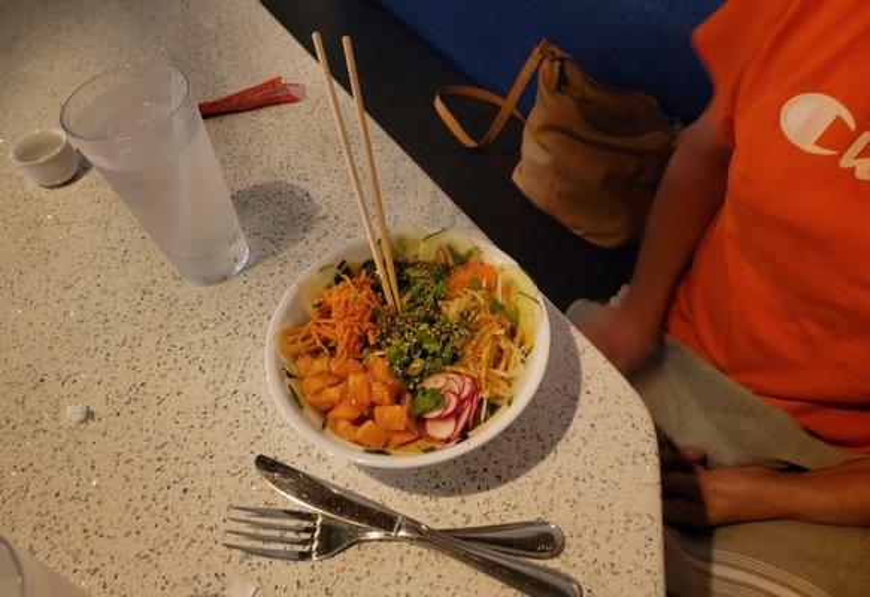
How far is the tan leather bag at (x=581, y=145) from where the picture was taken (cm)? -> 109.4
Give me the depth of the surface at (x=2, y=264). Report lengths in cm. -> 64.9
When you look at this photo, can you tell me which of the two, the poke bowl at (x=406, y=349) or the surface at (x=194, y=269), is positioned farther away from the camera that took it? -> surface at (x=194, y=269)
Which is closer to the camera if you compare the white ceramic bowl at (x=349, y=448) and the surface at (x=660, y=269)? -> white ceramic bowl at (x=349, y=448)
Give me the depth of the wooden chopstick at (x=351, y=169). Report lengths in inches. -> 18.6
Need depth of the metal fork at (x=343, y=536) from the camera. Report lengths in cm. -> 48.1
